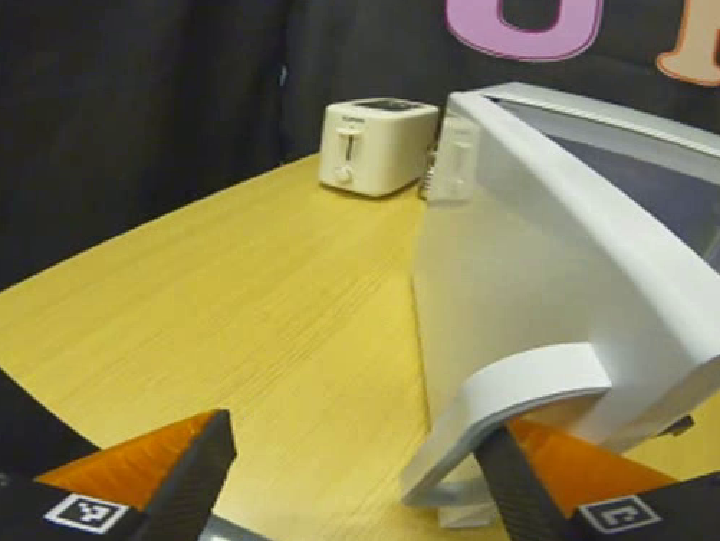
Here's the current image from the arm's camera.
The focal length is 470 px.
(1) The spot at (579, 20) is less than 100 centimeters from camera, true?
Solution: Yep.
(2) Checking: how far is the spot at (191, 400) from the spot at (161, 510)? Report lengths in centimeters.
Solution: 25.6 centimeters or so.
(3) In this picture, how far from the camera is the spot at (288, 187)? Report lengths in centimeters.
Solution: It's roughly 71.3 centimeters from the lens.
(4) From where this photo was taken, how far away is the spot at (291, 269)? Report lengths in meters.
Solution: That's 0.500 meters.
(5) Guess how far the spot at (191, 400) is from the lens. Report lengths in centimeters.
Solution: Approximately 31.9 centimeters.
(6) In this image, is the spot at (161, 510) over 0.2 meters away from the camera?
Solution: Nope.
